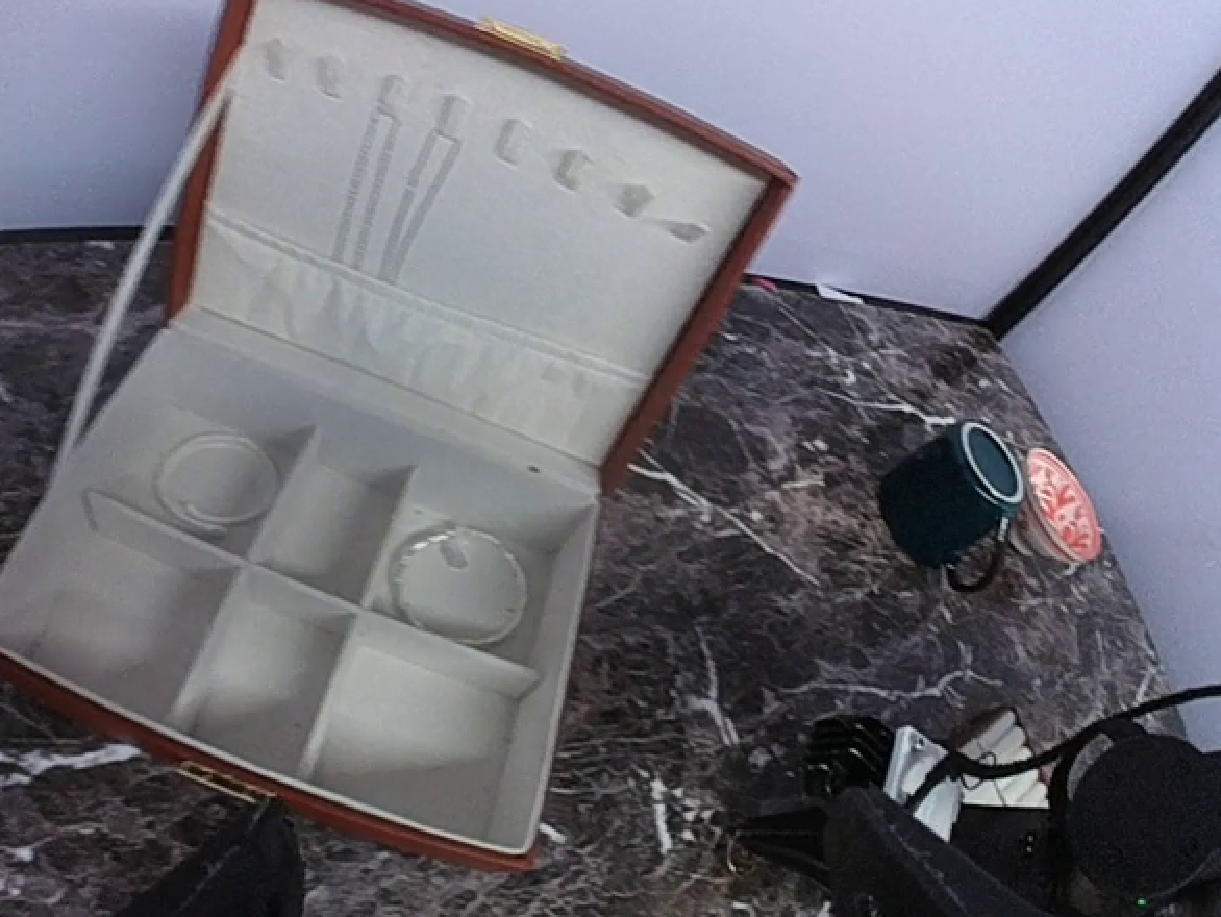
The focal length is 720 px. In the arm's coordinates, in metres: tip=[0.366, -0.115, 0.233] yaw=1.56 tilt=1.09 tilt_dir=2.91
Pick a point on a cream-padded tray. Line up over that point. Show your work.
Cream-padded tray: pixel (201, 576)
Going straight down, the gripper lands at: (364, 882)
Error right in the picture ≈ -0.089 m
Error up in the picture ≈ 0.123 m
Picture right, in the arm's axes = (cos(yaw), sin(yaw)) = (cos(1.56), sin(1.56)) = (0.011, 1.000)
Picture up, in the arm's axes = (-sin(yaw), cos(yaw)) = (-1.000, 0.011)
Move = error right × picture right + error up × picture up = -0.089 × (0.011, 1.000) + 0.123 × (-1.000, 0.011) = (-0.124, -0.088) m
Goal = tip + move = (0.366, -0.115) + (-0.124, -0.088) = (0.242, -0.203) m
Length of the move = √((-0.124)² + (-0.088)²) = 0.152 m
Lined up already (within 0.02 m)? 0.152 ≥ 0.02, so no
